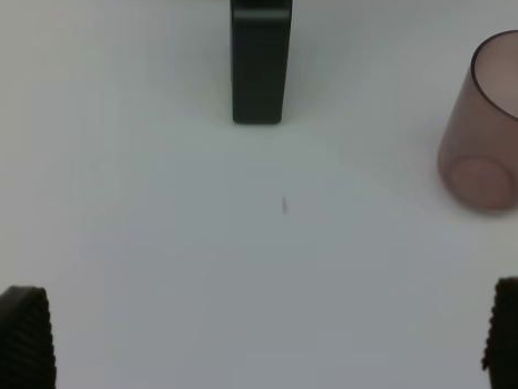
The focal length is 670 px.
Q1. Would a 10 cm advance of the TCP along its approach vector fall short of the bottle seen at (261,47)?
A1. Yes

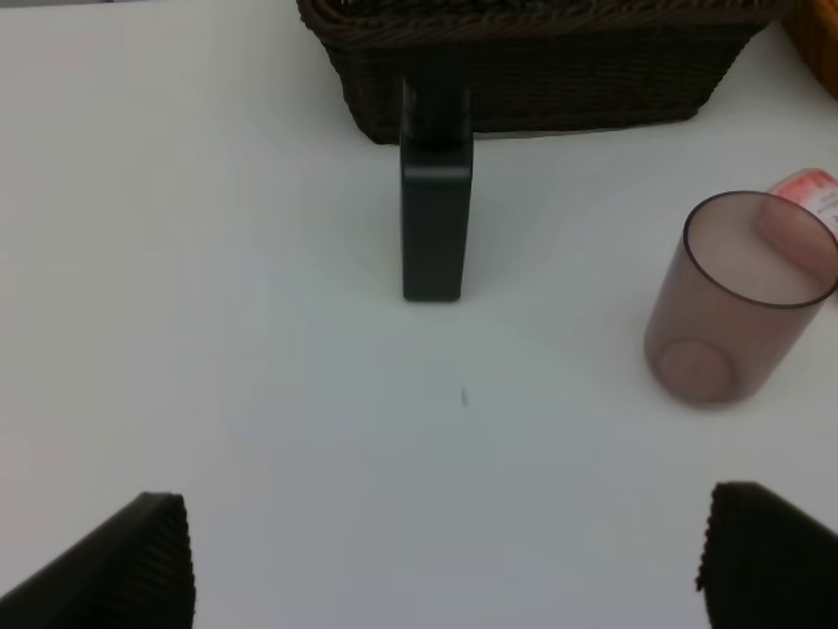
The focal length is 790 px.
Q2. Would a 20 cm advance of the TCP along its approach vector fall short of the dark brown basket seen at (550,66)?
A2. Yes

